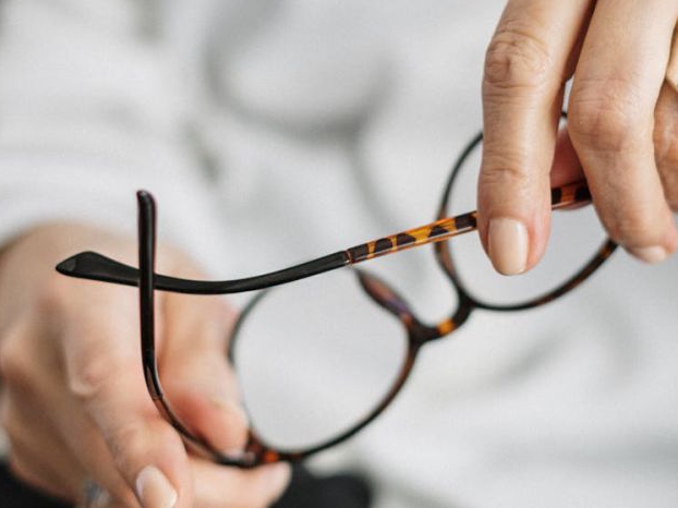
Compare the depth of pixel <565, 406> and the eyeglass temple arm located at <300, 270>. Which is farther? pixel <565, 406>
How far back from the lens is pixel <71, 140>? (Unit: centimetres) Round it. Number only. 47
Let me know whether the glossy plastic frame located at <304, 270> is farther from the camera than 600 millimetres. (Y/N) N
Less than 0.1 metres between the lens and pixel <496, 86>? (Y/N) N
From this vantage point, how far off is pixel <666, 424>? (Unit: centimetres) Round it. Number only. 46
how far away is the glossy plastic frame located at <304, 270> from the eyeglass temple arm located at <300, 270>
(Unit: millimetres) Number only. 1
